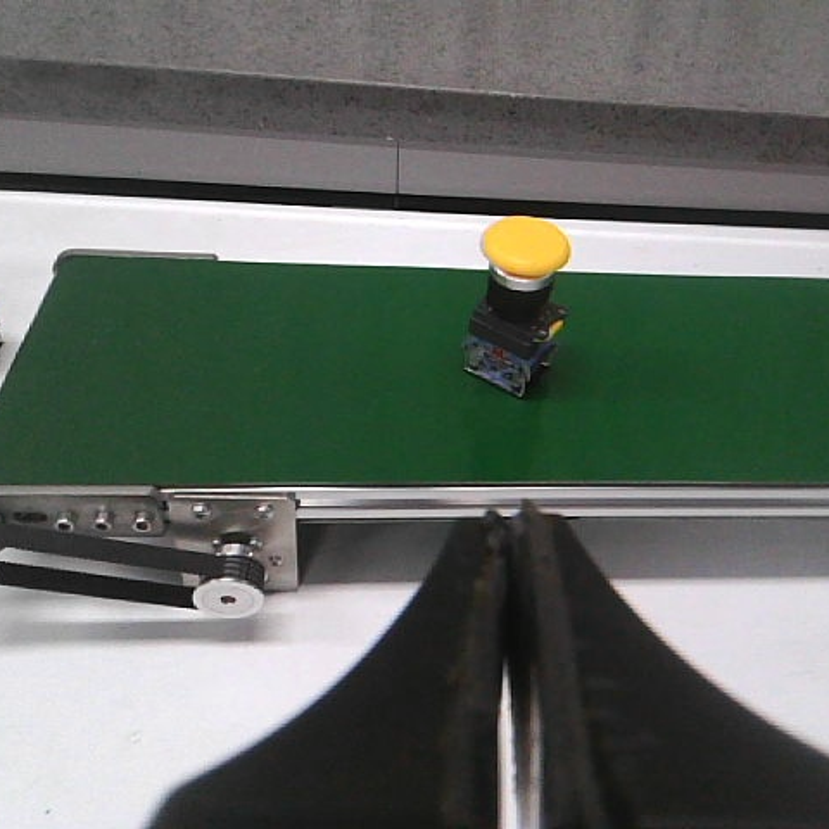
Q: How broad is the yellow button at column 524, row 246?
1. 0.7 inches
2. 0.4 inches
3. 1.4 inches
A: 3.
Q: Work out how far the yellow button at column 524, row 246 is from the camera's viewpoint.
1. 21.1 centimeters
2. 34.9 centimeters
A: 2.
